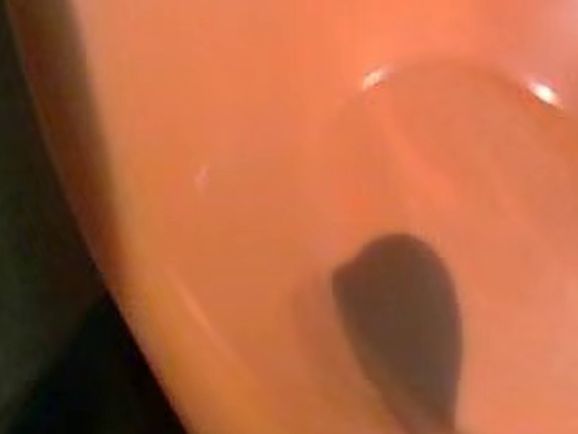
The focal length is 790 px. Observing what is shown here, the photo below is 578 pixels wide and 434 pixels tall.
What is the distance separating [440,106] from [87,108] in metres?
0.109

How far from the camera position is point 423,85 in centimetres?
16.7

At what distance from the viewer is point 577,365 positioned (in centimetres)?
14.8

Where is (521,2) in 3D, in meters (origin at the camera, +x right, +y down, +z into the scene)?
(0.054, -0.050, 0.178)

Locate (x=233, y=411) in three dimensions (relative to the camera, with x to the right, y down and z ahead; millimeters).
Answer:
(-4, 16, 65)

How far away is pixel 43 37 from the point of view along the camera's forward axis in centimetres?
7.3

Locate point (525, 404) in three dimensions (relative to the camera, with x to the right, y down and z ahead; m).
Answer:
(0.044, 0.035, 0.140)

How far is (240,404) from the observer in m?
0.066

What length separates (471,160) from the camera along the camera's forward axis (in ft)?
0.533

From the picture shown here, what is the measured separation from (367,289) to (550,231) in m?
0.049

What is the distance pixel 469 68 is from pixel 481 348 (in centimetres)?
6.7

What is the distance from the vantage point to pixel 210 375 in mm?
66

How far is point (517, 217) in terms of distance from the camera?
0.160 meters

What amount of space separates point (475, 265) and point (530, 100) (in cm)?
5.0

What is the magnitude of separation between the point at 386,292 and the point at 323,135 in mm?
32

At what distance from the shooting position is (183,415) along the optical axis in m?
0.067

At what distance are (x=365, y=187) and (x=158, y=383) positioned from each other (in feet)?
0.283

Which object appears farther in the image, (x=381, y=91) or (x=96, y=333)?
(x=381, y=91)

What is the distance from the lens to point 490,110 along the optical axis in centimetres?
17.1
